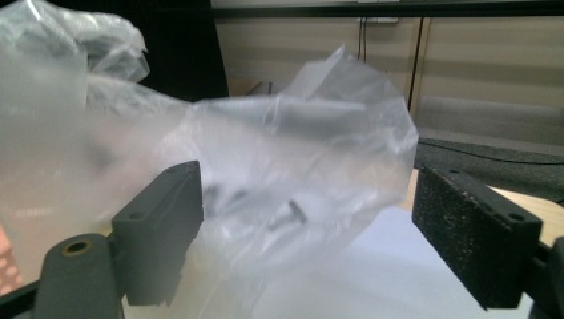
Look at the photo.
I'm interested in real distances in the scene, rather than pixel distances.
[request] What's the distance between pixel (282, 299) and pixel (524, 84)? No need to be exact.
[reply] 141 centimetres
[request] Looking at this photo, what's the depth of pixel (282, 299)? No need to be exact.
[reply] 29 centimetres
[request] Is pixel (524, 84) further away from the camera than pixel (515, 214)? (Y/N)
[reply] Y
